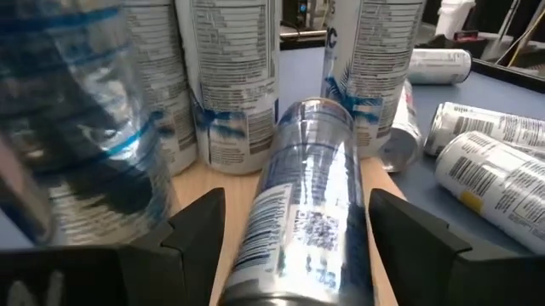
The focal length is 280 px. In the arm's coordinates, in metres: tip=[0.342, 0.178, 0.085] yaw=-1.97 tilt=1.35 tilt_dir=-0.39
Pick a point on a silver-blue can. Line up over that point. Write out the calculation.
Silver-blue can: at (78, 128)
Spot straight below the gripper: (302, 199)
Error right in the picture ≈ -0.076 m
Error up in the picture ≈ 0.000 m
Picture right, in the arm's axes = (cos(yaw), sin(yaw)) = (cos(-1.97), sin(-1.97)) = (-0.389, -0.921)
Picture up, in the arm's axes = (-sin(yaw), cos(yaw)) = (0.921, -0.389)
Move = error right × picture right + error up × picture up = -0.076 × (-0.389, -0.921) + 0.000 × (0.921, -0.389) = (0.030, 0.070) m
New position = tip + move = (0.342, 0.178) + (0.030, 0.070) = (0.372, 0.248) m
Distance to move = √(0.030² + 0.070²) = 0.076 m
Lined up already (within 0.02 m)? 0.076 ≥ 0.02, so no
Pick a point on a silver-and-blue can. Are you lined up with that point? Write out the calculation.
Silver-and-blue can: at (371, 25)
Spot straight below the gripper: (302, 199)
Error right in the picture ≈ 0.048 m
Error up in the picture ≈ 0.095 m
Picture right, in the arm's axes = (cos(yaw), sin(yaw)) = (cos(-1.97), sin(-1.97)) = (-0.389, -0.921)
Picture up, in the arm's axes = (-sin(yaw), cos(yaw)) = (0.921, -0.389)
Move = error right × picture right + error up × picture up = 0.048 × (-0.389, -0.921) + 0.095 × (0.921, -0.389) = (0.069, -0.081) m
New position = tip + move = (0.342, 0.178) + (0.069, -0.081) = (0.411, 0.097) m
Distance to move = √(0.069² + (-0.081)²) = 0.106 m
Lined up (within 0.02 m)? 0.106 ≥ 0.02, so no
